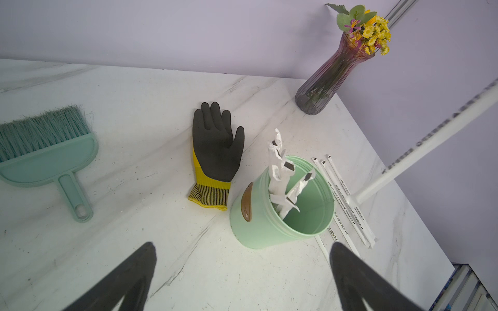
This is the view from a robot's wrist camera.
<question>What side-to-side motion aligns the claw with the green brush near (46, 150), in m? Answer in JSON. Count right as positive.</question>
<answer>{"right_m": -0.31}</answer>
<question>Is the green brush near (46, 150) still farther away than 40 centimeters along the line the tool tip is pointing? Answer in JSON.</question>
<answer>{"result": false}</answer>
